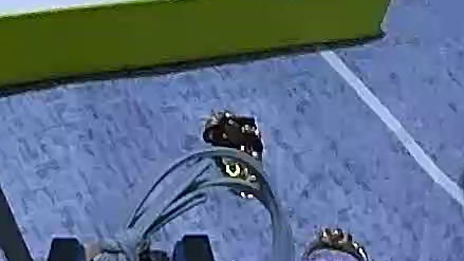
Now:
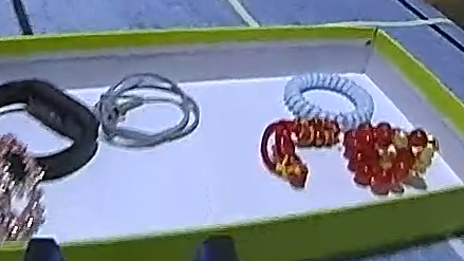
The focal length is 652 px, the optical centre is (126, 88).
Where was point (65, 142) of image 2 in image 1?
out of view
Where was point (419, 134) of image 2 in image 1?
out of view
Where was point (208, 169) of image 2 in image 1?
out of view
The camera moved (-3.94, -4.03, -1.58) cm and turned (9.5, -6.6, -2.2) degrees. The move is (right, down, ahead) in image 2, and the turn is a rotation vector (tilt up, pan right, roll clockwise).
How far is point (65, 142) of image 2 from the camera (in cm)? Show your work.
Match in image 1: out of view, so can't triangulate
Estimated depth: about 32.0 cm
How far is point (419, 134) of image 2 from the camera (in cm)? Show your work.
Match in image 1: out of view, so can't triangulate
Estimated depth: about 29.6 cm
